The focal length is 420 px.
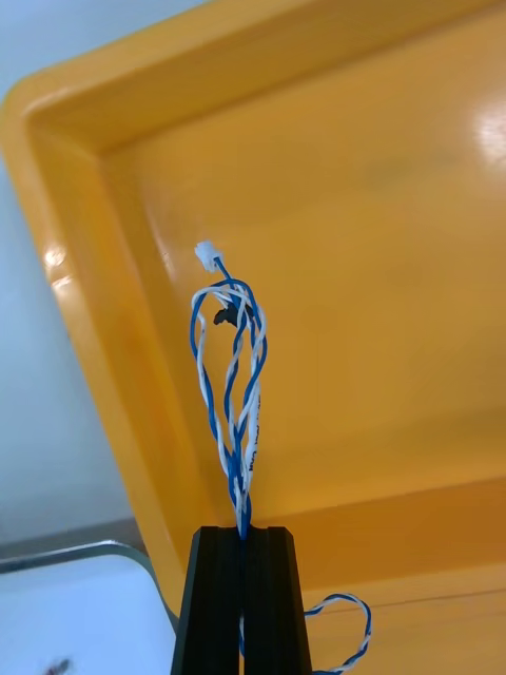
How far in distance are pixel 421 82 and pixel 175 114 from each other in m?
0.137

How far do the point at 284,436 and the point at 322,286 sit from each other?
0.102 m

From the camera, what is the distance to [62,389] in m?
0.295

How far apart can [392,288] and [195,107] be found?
15.4 cm

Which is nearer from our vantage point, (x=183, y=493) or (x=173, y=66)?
(x=173, y=66)

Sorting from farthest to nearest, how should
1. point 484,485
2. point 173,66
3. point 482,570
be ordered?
point 484,485
point 482,570
point 173,66

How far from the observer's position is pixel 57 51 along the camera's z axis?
9.74 inches

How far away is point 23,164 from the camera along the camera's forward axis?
7.66 inches

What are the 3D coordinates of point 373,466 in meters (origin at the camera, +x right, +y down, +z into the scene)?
(0.086, 0.086, 0.275)

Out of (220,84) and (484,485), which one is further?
(484,485)

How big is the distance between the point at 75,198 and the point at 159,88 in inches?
2.77

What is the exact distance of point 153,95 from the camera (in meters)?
0.208

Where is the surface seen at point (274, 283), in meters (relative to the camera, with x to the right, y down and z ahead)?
(0.019, -0.033, 0.259)

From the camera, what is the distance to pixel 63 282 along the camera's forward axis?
205 mm

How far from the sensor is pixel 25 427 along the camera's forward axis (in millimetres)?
306

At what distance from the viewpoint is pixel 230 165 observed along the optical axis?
0.815ft

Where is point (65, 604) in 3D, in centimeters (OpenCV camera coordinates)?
(-14.4, 21.7, 33.3)

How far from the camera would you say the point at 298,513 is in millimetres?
289

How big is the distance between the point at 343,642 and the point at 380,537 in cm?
12.0

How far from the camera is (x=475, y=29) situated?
0.218 meters

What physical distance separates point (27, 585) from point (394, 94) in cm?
43.9

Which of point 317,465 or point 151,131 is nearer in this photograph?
point 151,131

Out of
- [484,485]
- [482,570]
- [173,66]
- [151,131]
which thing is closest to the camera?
[173,66]
